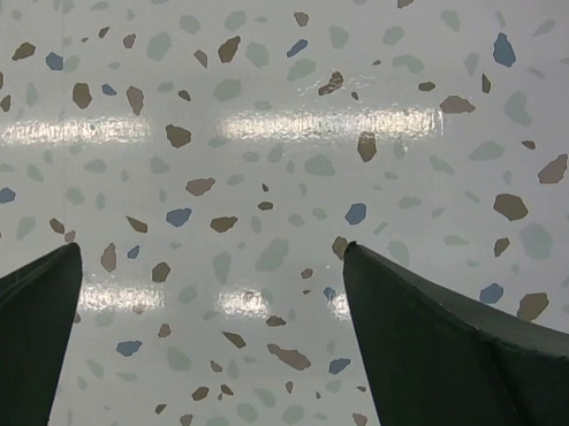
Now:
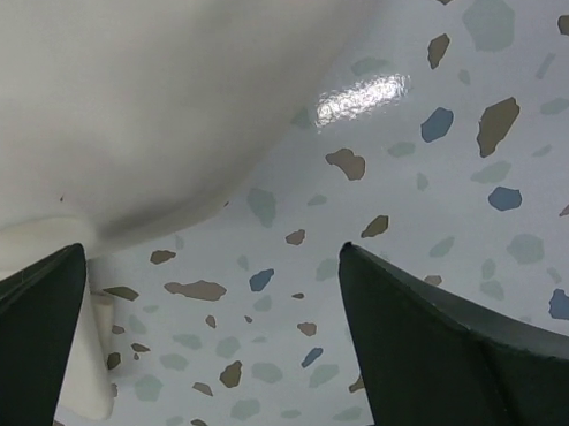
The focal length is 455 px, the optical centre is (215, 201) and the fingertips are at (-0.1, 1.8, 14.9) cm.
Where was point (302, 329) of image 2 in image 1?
[355, 419]
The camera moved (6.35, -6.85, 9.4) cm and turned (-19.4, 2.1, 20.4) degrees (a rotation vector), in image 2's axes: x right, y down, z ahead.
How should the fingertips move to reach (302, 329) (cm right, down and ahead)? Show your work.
In image 1: (355, 419)
Lens distortion: small
Corrected for the turn = (355, 419) rotated by (19.4, -2.1, -20.4) degrees = (363, 200)
Parallax in y = 200 - 329 = -129 px
Pixels from centre = 200 - 201 = -1 px
Depth = (focal length × move down - pixels from centre × move ahead) / parallax = (455 × (-6.85) - (-1) × 9.4) / (-129) = (-3116.75 - (-9.4)) / (-129) = -3107.35 / (-129) = 24.1 cm
Right of the camera = (x - centre x) × depth / focal length = (302 - 215) × 24.1 / 455 = 4.6 cm
Down from the camera = (y - centre y) × depth / focal length = (329 - 201) × 24.1 / 455 = 6.8 cm
From the fingertips = (right, down, depth) - fingertips = (4.6, 6.8, 24.1) - (-0.1, 1.8, 14.9) = (4.7, 5.0, 9.2) cm
Between the fingers? no
